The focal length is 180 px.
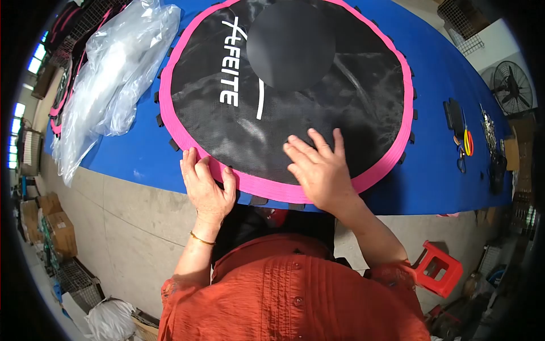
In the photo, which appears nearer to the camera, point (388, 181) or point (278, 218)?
point (388, 181)

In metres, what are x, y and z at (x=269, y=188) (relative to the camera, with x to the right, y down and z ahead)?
(-0.019, 0.040, 0.358)

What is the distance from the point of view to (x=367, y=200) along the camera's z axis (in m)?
0.389

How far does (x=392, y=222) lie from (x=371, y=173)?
115.7cm

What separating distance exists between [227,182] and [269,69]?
0.917ft

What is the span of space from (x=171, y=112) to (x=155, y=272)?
154.5cm

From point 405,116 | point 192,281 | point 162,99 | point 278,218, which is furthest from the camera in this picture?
point 278,218

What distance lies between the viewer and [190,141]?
35.5cm

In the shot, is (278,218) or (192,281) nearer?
(192,281)

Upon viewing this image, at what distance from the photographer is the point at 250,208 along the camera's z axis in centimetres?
52.5

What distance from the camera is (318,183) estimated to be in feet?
0.991

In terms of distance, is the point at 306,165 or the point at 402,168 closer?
the point at 306,165

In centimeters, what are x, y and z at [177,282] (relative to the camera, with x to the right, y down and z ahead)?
(-21.0, 23.4, 26.0)

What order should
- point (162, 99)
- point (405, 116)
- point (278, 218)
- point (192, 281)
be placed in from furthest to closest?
1. point (278, 218)
2. point (405, 116)
3. point (162, 99)
4. point (192, 281)

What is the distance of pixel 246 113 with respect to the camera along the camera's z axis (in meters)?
0.365

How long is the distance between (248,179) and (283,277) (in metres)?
0.208

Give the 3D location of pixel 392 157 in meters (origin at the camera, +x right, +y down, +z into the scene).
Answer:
(0.274, -0.027, 0.358)

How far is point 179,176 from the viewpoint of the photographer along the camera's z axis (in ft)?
1.119

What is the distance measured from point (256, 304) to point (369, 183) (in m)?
0.321

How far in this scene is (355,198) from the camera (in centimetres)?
29.1

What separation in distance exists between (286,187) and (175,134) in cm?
27.9

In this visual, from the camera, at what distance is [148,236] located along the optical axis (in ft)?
3.376

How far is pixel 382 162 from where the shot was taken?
356 mm
